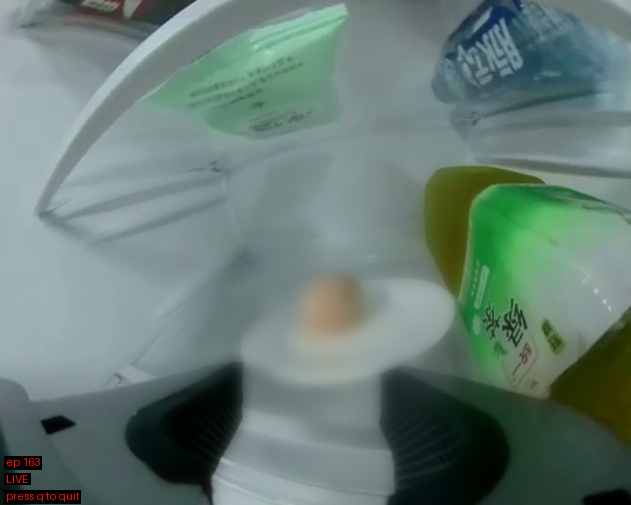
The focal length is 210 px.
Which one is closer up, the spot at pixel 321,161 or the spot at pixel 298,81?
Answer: the spot at pixel 298,81
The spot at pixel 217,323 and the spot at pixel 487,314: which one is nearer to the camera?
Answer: the spot at pixel 487,314
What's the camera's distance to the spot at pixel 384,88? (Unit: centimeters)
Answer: 24 cm
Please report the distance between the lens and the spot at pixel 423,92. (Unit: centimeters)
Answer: 23 cm
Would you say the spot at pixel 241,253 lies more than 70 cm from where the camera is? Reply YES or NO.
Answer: NO
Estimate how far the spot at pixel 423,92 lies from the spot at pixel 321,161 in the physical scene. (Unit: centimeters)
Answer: 17 cm
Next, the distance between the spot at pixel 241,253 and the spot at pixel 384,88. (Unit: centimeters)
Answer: 34 cm
